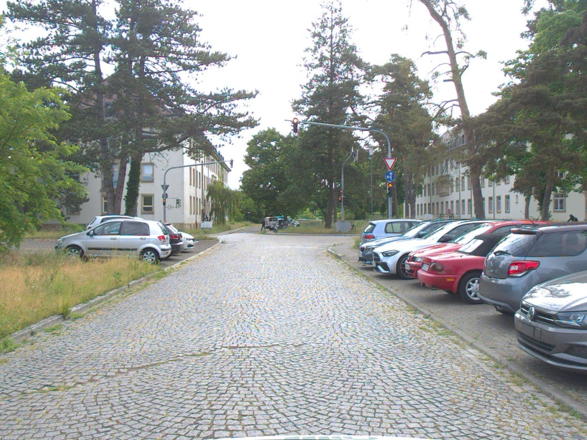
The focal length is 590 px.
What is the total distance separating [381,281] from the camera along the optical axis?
1509cm

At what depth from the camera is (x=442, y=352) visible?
23.5ft

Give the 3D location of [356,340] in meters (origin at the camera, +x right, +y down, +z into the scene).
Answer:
(0.82, 1.50, 7.75)

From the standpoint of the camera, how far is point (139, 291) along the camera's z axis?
1345 cm

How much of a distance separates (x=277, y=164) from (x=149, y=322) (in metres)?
66.6

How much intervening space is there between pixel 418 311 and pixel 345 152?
5408cm

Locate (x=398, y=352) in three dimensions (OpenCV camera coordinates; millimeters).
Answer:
(1246, 1494, 6990)

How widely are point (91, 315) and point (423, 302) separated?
19.8 ft

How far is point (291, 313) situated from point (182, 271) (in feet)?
30.9

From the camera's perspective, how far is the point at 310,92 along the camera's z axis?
66.3m

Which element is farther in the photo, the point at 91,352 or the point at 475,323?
the point at 475,323

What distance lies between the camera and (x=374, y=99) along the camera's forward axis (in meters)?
60.9

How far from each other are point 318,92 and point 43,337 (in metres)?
55.9

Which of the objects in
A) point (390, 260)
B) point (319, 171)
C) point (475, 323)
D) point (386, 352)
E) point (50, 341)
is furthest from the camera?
point (319, 171)

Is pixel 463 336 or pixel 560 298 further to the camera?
pixel 463 336

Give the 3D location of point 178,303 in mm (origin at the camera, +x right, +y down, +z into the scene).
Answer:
(-2145, 1479, 11095)

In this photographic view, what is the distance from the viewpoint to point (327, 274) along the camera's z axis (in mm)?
16629

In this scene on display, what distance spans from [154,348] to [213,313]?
94.3 inches

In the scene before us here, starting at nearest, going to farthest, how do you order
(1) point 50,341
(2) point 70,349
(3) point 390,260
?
(2) point 70,349, (1) point 50,341, (3) point 390,260

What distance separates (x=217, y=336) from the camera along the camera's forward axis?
25.6 feet

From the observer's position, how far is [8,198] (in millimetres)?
17936

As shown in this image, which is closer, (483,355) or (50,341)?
(483,355)

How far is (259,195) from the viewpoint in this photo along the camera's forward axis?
7673 centimetres
